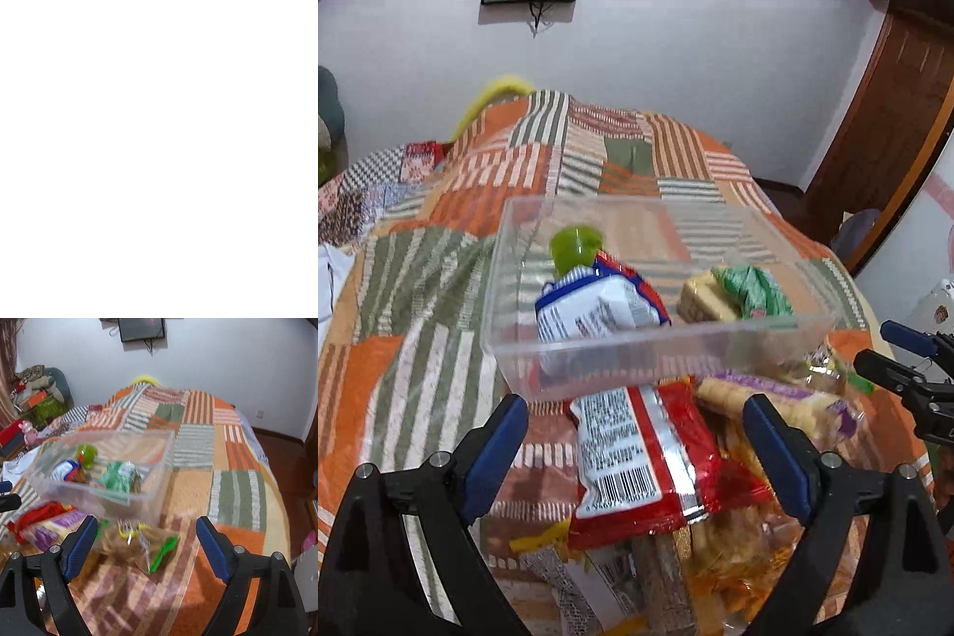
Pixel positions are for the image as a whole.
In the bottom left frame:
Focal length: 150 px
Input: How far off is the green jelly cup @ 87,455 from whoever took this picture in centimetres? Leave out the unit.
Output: 29.5
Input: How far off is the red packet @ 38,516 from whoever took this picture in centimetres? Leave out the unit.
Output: 14.8
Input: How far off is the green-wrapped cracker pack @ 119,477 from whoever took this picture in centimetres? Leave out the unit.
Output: 18.5
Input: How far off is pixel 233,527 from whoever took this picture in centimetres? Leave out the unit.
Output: 18.2
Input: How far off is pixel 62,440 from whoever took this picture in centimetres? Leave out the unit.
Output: 29.3
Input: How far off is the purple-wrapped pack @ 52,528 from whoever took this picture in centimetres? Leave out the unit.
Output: 11.3
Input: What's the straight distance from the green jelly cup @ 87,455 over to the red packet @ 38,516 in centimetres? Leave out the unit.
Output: 17.7
